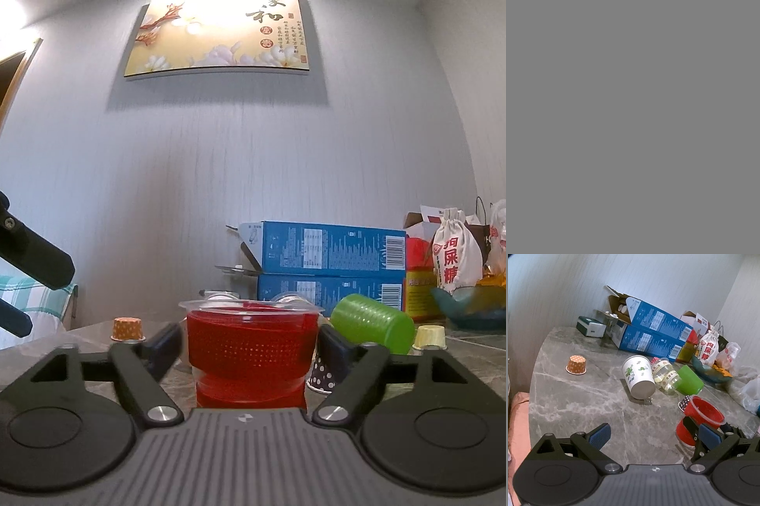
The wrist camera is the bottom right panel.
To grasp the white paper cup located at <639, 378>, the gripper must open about 5.9 centimeters.
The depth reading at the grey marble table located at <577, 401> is 21.8 centimeters.
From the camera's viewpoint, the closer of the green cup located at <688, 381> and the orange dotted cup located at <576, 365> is the orange dotted cup.
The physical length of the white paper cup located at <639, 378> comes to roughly 10.1 centimeters.
